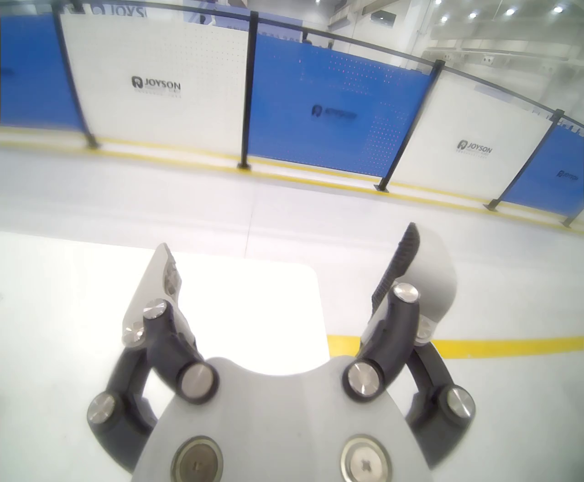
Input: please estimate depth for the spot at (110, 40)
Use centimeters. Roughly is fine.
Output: 148 centimeters
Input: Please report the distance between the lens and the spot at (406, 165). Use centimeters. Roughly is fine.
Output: 221 centimeters
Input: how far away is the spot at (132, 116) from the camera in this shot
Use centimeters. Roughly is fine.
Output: 185 centimeters
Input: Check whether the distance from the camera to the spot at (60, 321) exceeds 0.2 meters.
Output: Yes
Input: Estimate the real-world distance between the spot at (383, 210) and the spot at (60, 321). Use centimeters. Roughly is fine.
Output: 206 centimeters
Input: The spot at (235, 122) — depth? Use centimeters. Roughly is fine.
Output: 191 centimeters
